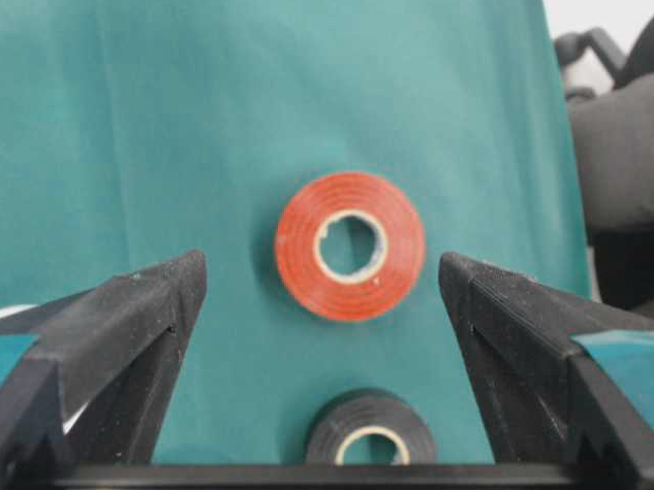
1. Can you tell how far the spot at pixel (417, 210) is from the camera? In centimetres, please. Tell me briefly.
35.1cm or so.
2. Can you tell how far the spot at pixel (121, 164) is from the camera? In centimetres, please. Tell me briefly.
33.3cm or so.
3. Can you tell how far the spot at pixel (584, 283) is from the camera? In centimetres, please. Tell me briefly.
36.0cm or so.
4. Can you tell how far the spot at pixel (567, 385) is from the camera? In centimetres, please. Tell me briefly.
10.0cm or so.
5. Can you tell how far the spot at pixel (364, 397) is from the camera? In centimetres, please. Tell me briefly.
33.4cm or so.
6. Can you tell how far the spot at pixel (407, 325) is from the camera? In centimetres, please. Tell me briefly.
35.2cm or so.
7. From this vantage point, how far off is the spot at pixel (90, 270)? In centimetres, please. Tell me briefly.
Approximately 33.3cm.
